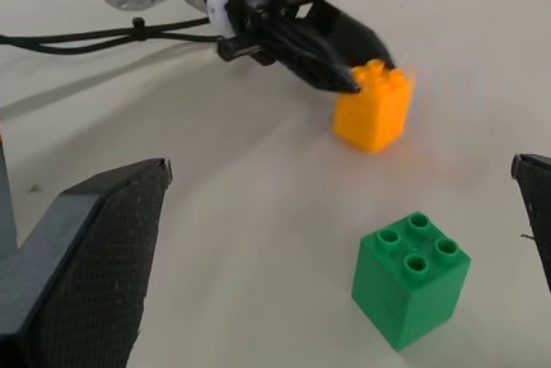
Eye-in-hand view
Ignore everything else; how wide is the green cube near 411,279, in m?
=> 0.047 m
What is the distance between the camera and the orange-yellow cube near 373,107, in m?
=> 0.285 m
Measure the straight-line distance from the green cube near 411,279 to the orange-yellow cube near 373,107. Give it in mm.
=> 121 mm
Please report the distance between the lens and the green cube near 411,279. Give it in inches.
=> 7.3 in
